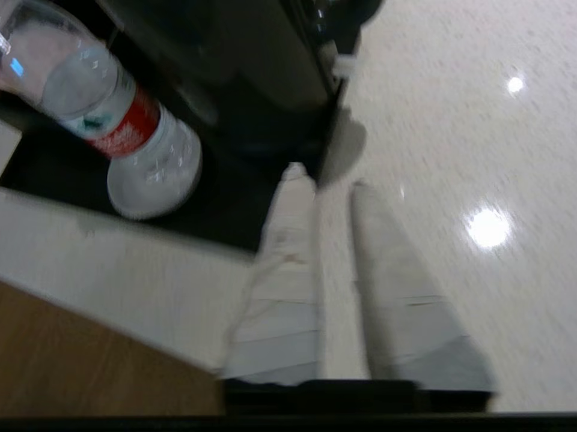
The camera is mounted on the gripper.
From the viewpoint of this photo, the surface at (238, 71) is 242 millimetres away.
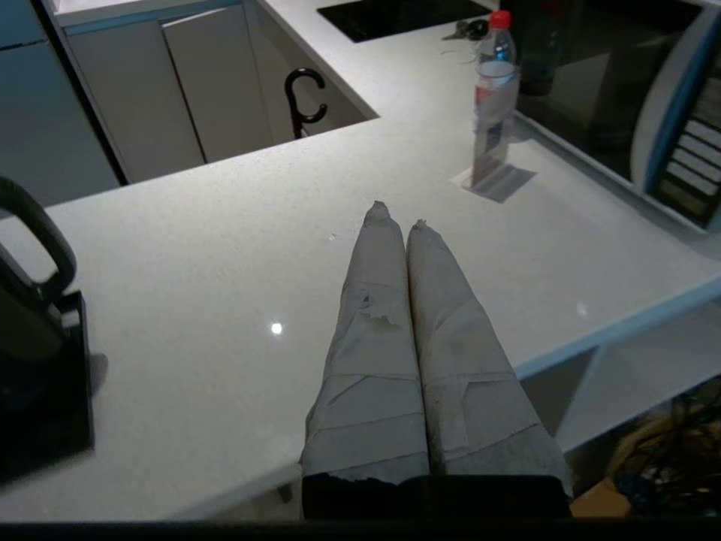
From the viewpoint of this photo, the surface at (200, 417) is 514 millimetres away.
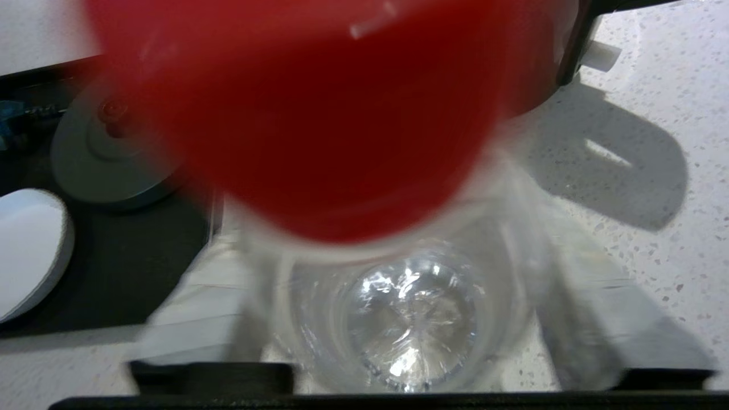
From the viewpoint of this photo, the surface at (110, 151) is 260 millimetres away.
